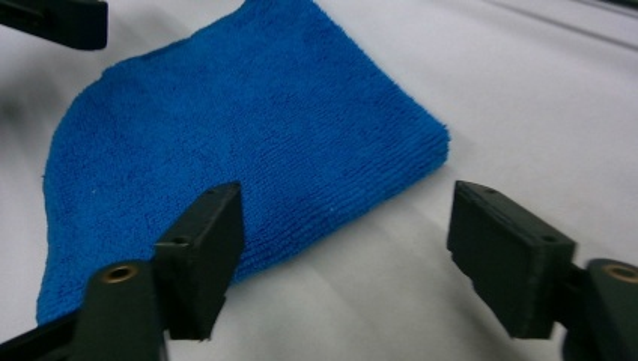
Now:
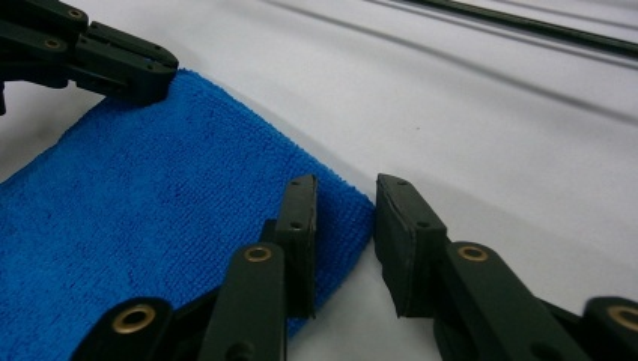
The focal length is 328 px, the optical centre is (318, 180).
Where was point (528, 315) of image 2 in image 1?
on the gripper
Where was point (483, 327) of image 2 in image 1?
on the gripper
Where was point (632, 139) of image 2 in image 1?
out of view
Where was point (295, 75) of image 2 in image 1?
[557, 89]
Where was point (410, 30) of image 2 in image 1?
out of view
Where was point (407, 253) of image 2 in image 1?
on the gripper
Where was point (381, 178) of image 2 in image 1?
on the gripper
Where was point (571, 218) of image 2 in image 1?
out of view
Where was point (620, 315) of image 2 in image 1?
on the gripper
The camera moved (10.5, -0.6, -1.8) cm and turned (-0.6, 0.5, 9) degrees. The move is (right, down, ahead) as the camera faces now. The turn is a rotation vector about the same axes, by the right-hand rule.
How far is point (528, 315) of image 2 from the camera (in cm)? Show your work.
Match in image 1: it moves with the camera, so can't triangulate
Estimated depth ≈ 5.1 cm
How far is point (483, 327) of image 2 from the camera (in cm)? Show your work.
Match in image 1: it moves with the camera, so can't triangulate
Estimated depth ≈ 5.1 cm
